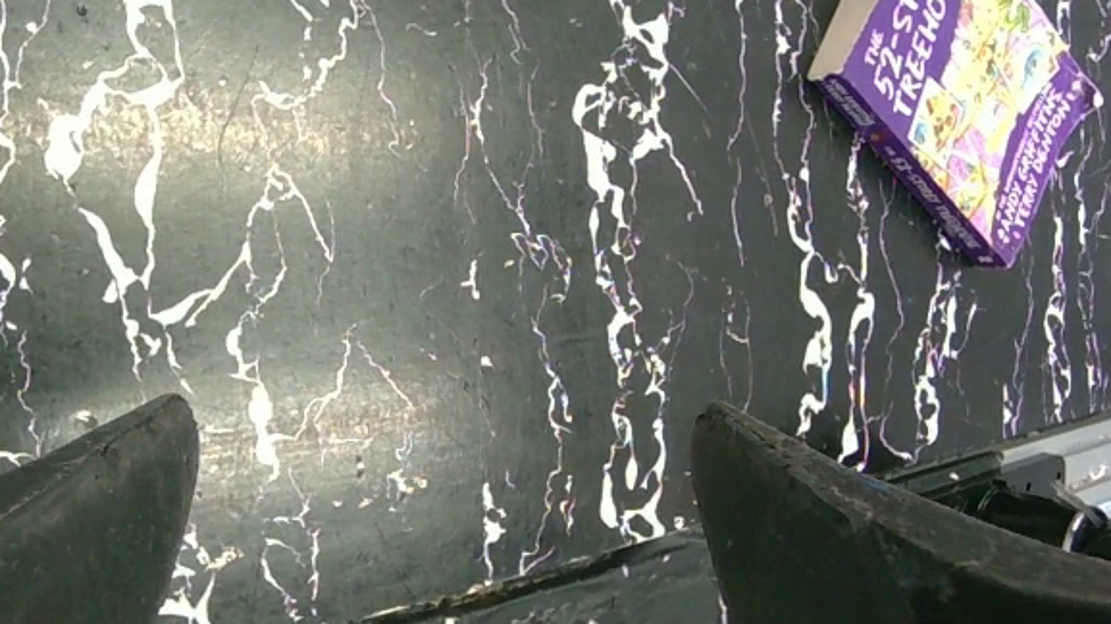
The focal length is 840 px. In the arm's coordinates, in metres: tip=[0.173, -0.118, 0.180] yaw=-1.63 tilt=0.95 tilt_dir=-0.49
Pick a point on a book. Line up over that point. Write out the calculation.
Book: at (942, 70)
Spot straight below the gripper: (207, 344)
Error right in the image ≈ 0.399 m
Error up in the image ≈ 0.142 m
Image right, in the arm's axes = (cos(yaw), sin(yaw)) = (cos(-1.63), sin(-1.63)) = (-0.059, -0.998)
Image up, in the arm's axes = (-sin(yaw), cos(yaw)) = (0.998, -0.059)
Move = error right * image right + error up * image up = 0.399 * (-0.059, -0.998) + 0.142 * (0.998, -0.059) = (0.118, -0.407) m
New position = tip + move = (0.173, -0.118) + (0.118, -0.407) = (0.291, -0.525) m
Distance to move = sqrt(0.118^2 + (-0.407)^2) = 0.424 m
Already lined up (within 0.02 m)? 0.424 >= 0.02, so no
